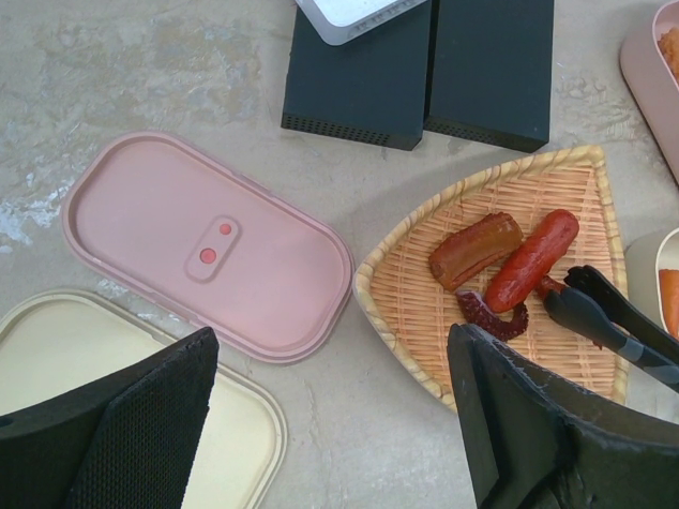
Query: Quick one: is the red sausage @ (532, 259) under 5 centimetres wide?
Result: yes
